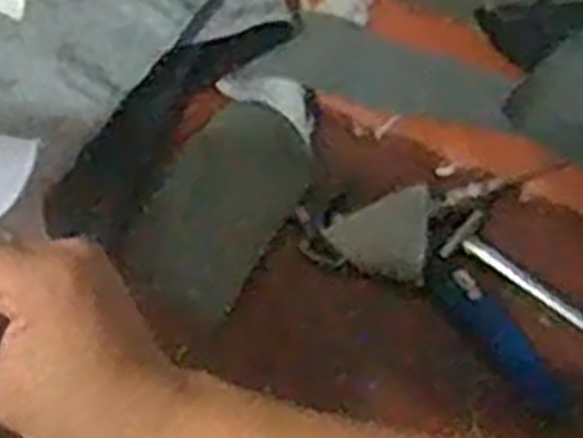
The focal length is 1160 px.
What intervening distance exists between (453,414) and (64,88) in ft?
1.305

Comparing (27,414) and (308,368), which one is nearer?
(27,414)

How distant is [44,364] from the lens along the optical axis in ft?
1.571

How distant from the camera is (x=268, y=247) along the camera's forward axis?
0.920m

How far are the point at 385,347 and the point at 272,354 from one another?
0.087 m

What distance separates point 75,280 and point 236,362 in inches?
16.80

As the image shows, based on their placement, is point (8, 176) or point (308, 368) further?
point (308, 368)

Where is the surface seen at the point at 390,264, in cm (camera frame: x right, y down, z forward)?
(7.7, 3.6, 91.6)

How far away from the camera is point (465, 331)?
0.904 m

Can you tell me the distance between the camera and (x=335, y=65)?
3.243ft

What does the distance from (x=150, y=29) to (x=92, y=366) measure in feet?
1.686

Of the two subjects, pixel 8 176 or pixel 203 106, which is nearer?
pixel 8 176

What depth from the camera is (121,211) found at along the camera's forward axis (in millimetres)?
908

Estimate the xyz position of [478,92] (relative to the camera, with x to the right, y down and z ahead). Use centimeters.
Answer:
(15.4, -10.4, 98.2)

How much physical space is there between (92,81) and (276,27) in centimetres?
16.1

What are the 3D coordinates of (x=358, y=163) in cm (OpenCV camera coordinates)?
(5.4, -4.5, 95.9)

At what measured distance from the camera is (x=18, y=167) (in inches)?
18.80

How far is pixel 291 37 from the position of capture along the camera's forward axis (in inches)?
38.51

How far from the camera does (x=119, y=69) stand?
36.85 inches

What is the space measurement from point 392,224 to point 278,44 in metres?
0.180

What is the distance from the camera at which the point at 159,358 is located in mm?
506
